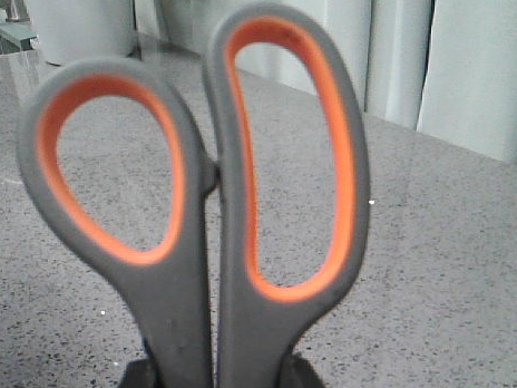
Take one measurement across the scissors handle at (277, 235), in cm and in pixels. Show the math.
Physical size ≈ 2.8 cm
Edge pixels: (222, 238), (365, 232)
Size in the image = sqrt((365 - 222)^2 + (238 - 232)^2) = 143 px
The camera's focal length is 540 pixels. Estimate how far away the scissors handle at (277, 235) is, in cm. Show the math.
Distance = focal length * physical size / size in the image = 540 * 2.8 / 143 = 10.6 cm
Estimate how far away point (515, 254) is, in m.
0.367
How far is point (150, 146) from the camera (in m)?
0.554
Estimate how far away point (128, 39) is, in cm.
84.7
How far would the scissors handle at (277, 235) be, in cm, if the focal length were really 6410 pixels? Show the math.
Distance = focal length * physical size / size in the image = 6410 * 2.8 / 143 = 125.5 cm
